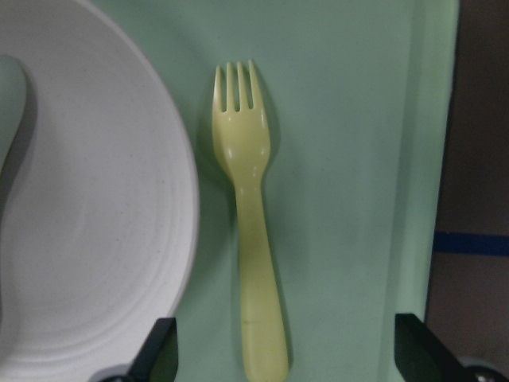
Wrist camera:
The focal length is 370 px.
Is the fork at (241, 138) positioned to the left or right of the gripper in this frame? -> Left
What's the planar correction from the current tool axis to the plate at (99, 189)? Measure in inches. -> Left: 3.4 inches, up: 2.3 inches
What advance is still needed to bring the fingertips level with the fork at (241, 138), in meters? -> 0.014 meters
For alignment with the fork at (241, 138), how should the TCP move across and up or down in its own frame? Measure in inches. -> Left: 0.7 inches, up: 3.2 inches
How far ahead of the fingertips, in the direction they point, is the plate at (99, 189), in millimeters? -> 21 millimeters
